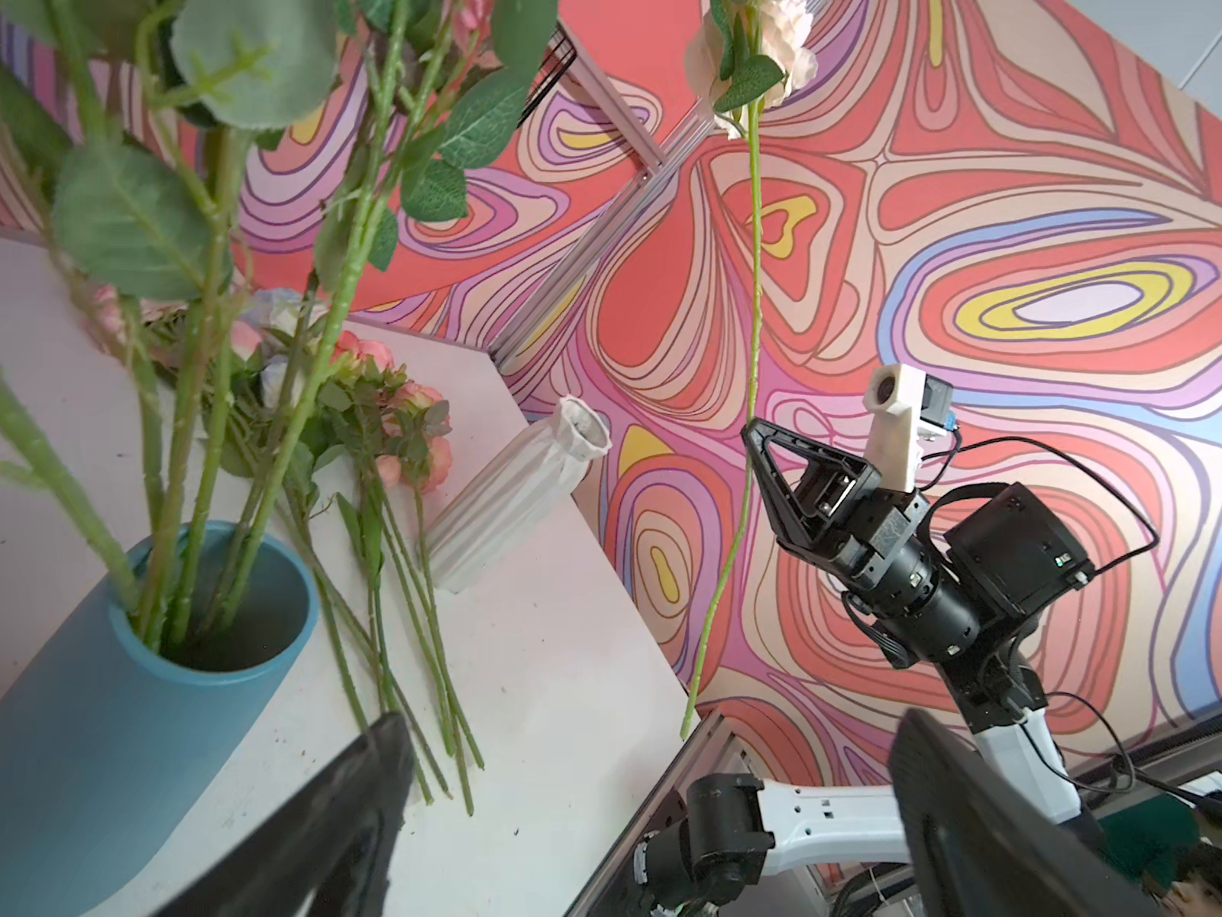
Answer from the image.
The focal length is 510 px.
Looking at this picture, how long is the white vase seen at (538, 469)? In cm, please. ~23.7 cm
Quick check: width of the white vase seen at (538, 469)? In cm, please. ~7.5 cm
Find the distance between the stem seen at (757, 106) and the white vase seen at (538, 469). In cm, please. ~33.0 cm
distance camera the stem seen at (757, 106)
In cm, please. ~28.8 cm
